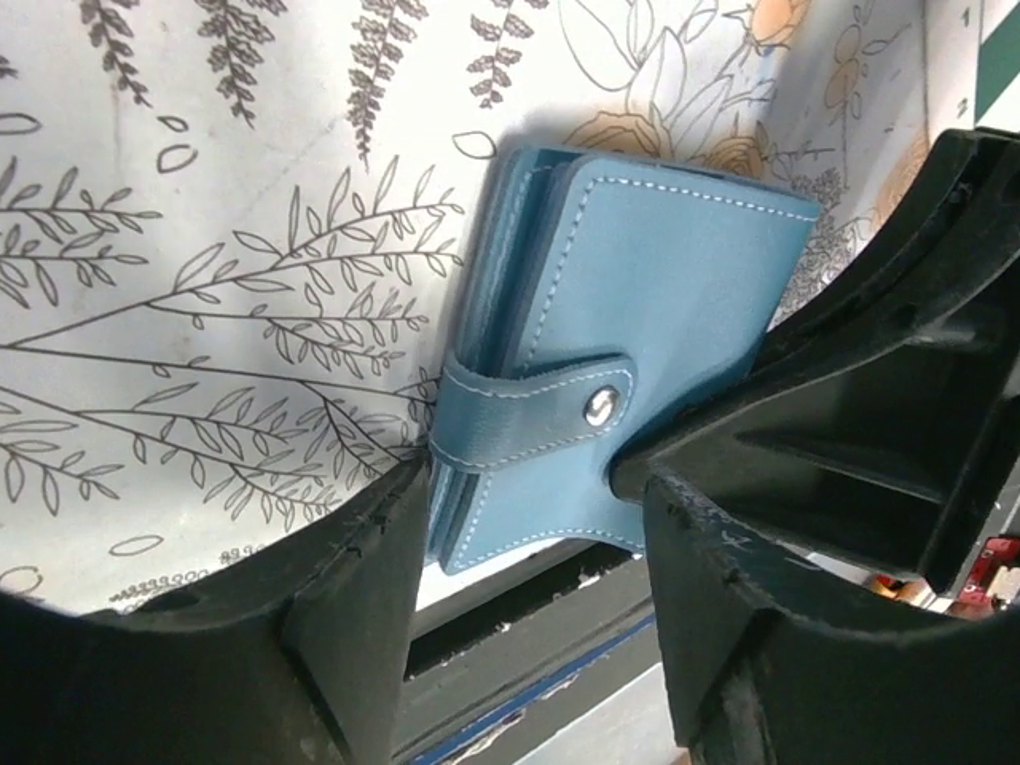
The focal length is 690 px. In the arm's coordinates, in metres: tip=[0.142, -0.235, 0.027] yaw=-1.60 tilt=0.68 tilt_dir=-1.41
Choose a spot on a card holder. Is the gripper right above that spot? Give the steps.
Card holder: at (635, 254)
Spot straight below the gripper: (518, 463)
Error right in the image ≈ 0.028 m
Error up in the image ≈ 0.044 m
Image right, in the arm's axes = (cos(yaw), sin(yaw)) = (cos(-1.60), sin(-1.60)) = (-0.029, -1.000)
Image up, in the arm's axes = (-sin(yaw), cos(yaw)) = (1.000, -0.029)
Move = error right × image right + error up × image up = 0.028 × (-0.029, -1.000) + 0.044 × (1.000, -0.029) = (0.043, -0.029) m
New position = tip + move = (0.142, -0.235) + (0.043, -0.029) = (0.185, -0.264) m
Length of the move = √(0.043² + (-0.029)²) = 0.052 m
Lined up (within 0.02 m)? 0.052 ≥ 0.02, so no
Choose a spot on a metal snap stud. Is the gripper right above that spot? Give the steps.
Metal snap stud: at (601, 405)
Spot straight below the gripper: (518, 463)
Error right in the image ≈ 0.022 m
Error up in the image ≈ 0.008 m
Image right, in the arm's axes = (cos(yaw), sin(yaw)) = (cos(-1.60), sin(-1.60)) = (-0.029, -1.000)
Image up, in the arm's axes = (-sin(yaw), cos(yaw)) = (1.000, -0.029)
Move = error right × image right + error up × image up = 0.022 × (-0.029, -1.000) + 0.008 × (1.000, -0.029) = (0.007, -0.022) m
New position = tip + move = (0.142, -0.235) + (0.007, -0.022) = (0.149, -0.257) m
Length of the move = √(0.007² + (-0.022)²) = 0.023 m
Lined up (within 0.02 m)? 0.023 ≥ 0.02, so no
